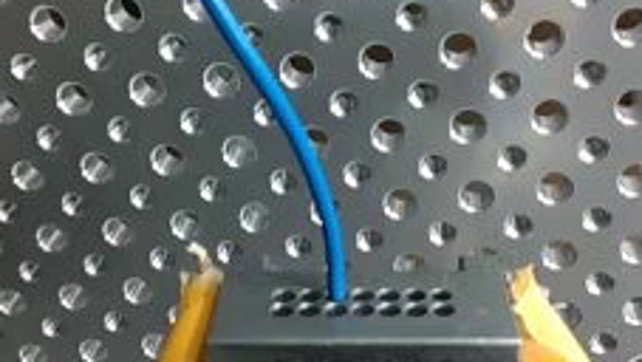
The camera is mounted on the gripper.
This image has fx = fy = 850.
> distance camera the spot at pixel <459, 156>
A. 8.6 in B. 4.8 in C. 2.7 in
A
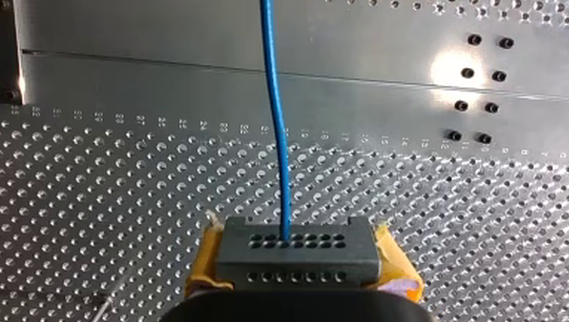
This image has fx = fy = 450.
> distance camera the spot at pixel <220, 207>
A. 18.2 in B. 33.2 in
A
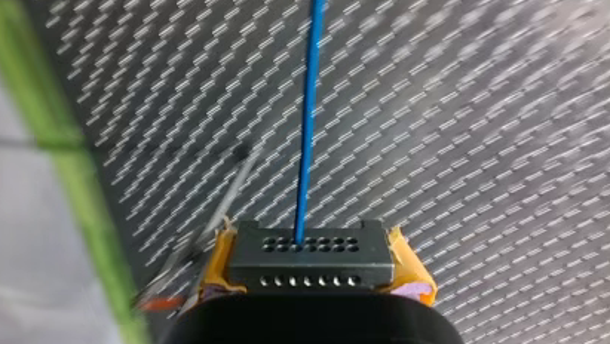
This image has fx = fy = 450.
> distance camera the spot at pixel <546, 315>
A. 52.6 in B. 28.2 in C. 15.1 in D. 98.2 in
C
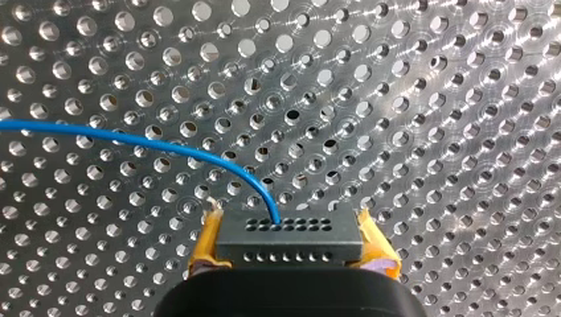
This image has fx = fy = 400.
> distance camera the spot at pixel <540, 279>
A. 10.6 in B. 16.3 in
A
